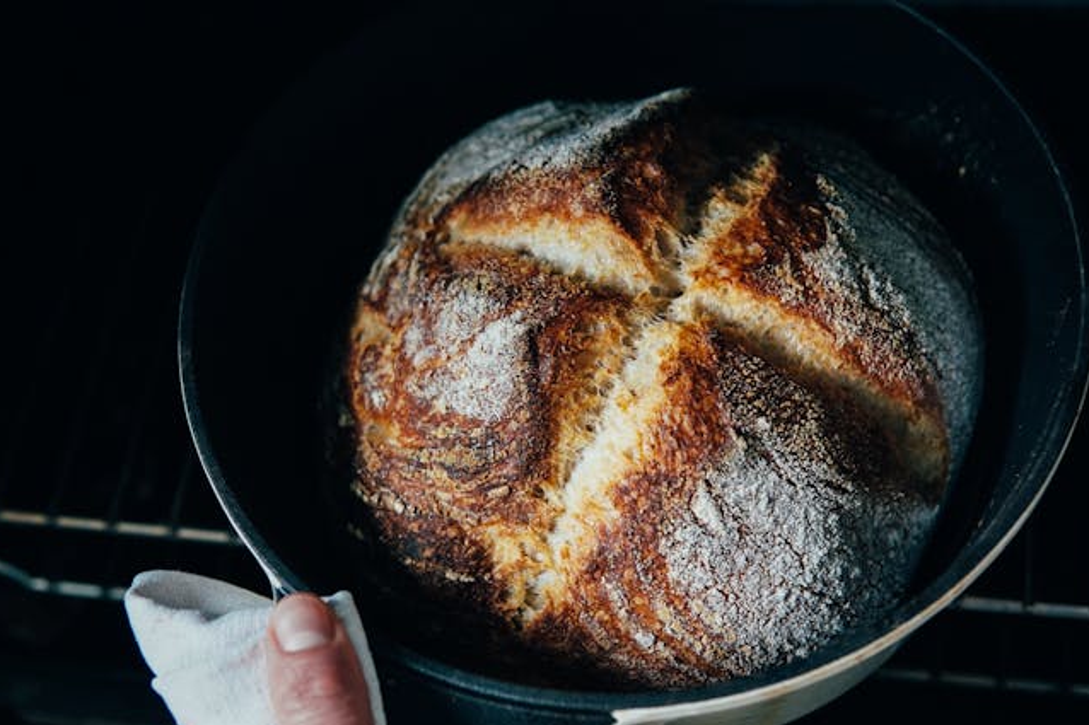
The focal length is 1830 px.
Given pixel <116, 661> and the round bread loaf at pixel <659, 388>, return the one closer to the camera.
The round bread loaf at pixel <659, 388>
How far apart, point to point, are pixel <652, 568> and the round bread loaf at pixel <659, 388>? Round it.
6 cm
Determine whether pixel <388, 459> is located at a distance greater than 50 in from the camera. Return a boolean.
False
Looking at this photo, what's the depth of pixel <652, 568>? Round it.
58 cm
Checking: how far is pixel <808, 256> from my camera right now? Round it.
60 cm
